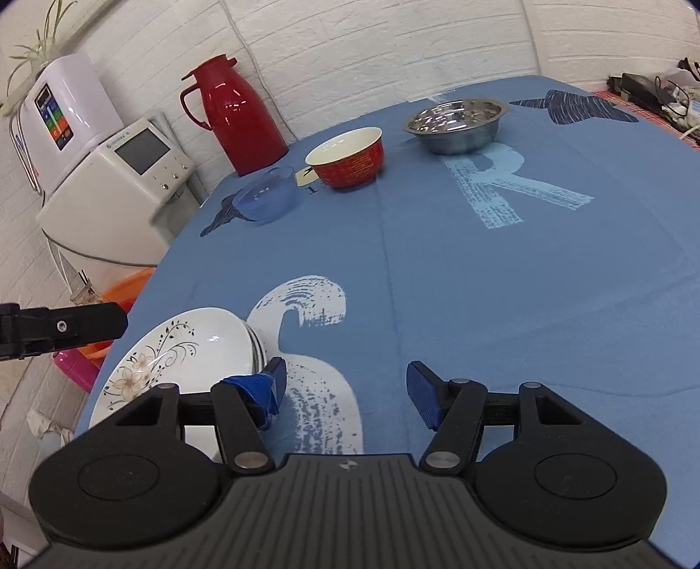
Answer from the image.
The surface at (287,212) is farther from the camera than the surface at (517,155) by 0.111 m.
When the surface at (316,47) and the surface at (234,437) are compared by camera distance, the farther is the surface at (316,47).
The distance between the lens and the surface at (527,68) is 0.607 m.
